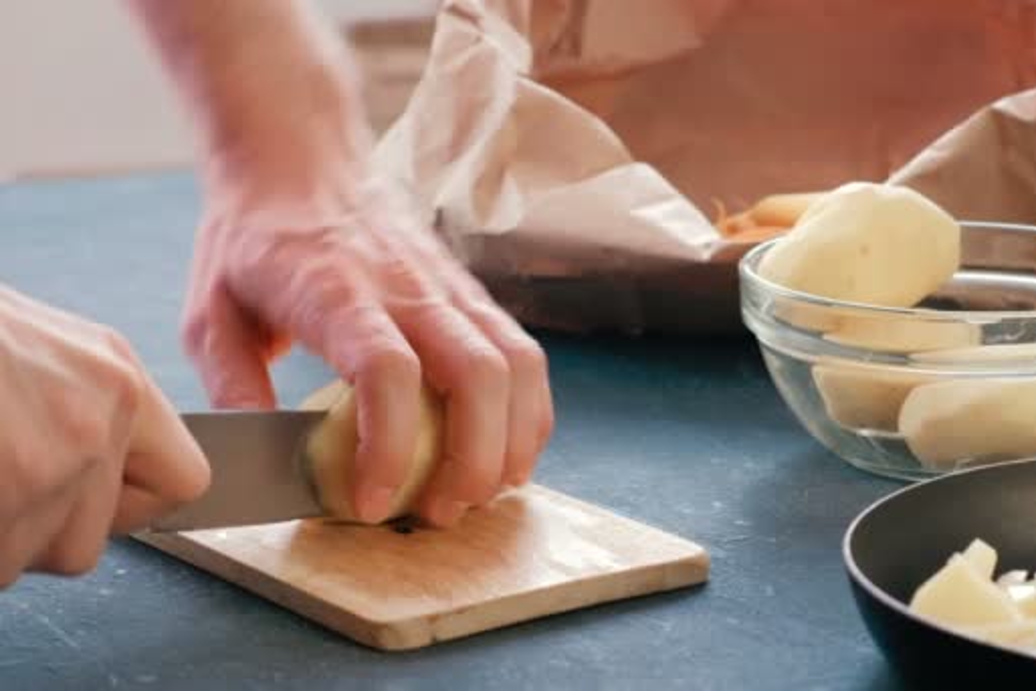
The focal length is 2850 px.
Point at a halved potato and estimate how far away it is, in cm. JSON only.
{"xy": [344, 449], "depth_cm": 119.8}
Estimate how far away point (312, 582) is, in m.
1.138
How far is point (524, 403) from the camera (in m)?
1.233
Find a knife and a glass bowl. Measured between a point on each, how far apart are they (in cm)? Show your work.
Knife: pixel (249, 469), depth ≈ 119.6 cm
Glass bowl: pixel (974, 352), depth ≈ 123.1 cm
Gap across the image ≈ 31.3 cm
Depth gap = 123.1 − 119.6 = 3.5 cm
Distance = √(gap across the image² + depth gap²) = √(31.3² + 3.5²) = 31.5 cm
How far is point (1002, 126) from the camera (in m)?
1.470
